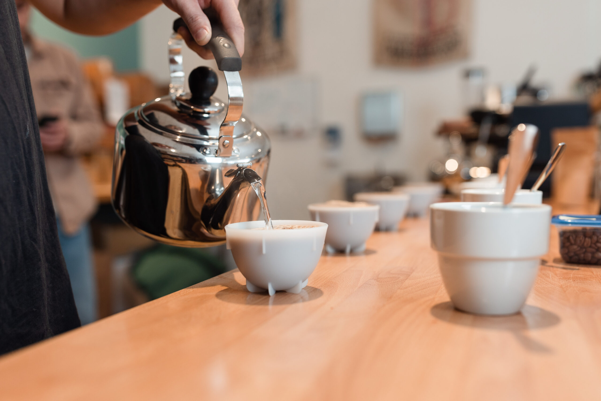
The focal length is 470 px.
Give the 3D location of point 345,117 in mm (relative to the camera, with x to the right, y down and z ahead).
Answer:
(321, -586, 3320)

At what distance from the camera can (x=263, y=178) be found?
0.67m

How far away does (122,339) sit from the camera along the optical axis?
0.39 meters

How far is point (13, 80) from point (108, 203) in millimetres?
2173

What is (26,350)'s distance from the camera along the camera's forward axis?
36 centimetres

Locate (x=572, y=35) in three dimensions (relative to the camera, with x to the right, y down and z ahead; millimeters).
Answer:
(1493, -905, 2568)

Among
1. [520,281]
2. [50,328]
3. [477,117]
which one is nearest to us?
[520,281]

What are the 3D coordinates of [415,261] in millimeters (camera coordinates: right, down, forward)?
(173, 92, 705)

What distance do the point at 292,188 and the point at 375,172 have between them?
26.8 inches

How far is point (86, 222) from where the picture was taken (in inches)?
85.4

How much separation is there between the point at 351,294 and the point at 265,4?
3.28 metres

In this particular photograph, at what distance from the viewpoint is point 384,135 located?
3178 mm

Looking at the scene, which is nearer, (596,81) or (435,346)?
(435,346)

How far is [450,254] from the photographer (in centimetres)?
45

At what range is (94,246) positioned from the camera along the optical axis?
2.76 metres

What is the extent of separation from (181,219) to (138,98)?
3.15 m

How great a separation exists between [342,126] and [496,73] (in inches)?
41.4

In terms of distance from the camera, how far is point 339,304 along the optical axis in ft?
1.58

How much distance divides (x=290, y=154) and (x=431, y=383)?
3220 mm

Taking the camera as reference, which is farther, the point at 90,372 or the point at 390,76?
the point at 390,76

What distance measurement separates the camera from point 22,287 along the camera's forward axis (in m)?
0.57

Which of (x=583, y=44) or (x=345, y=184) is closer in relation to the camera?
(x=583, y=44)

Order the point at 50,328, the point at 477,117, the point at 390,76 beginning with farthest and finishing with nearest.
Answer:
1. the point at 390,76
2. the point at 477,117
3. the point at 50,328
